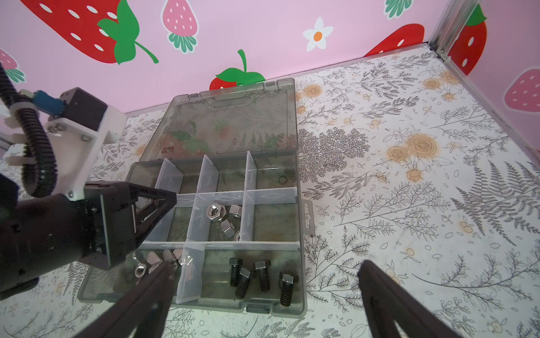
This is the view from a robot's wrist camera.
depth reading for the silver nut at [235, 211]	0.284 meters
the silver nut at [235, 211] L/R	left
